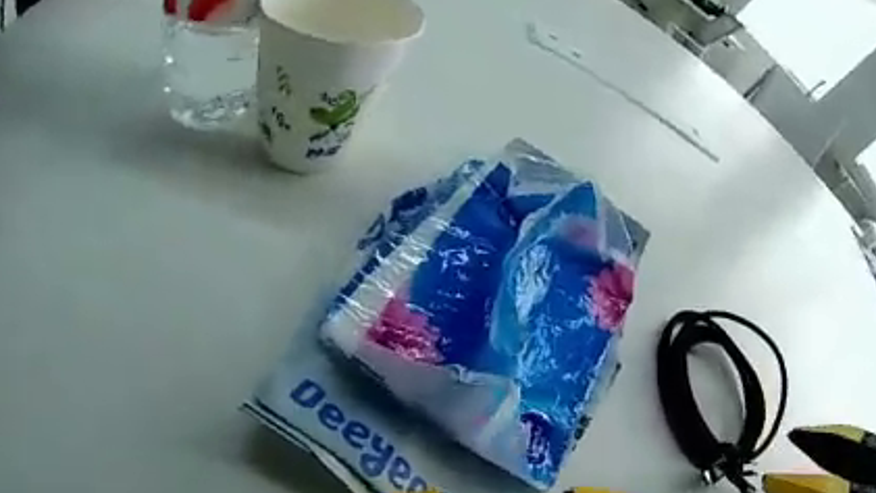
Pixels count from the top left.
need distance the paper cup @ (319, 23) to the blue flowered plastic pack @ (485, 298)
A. 0.08 m B. 0.15 m
B.
the blue flowered plastic pack @ (485, 298), width
A. 0.13 m B. 0.34 m C. 0.54 m D. 0.21 m
A.
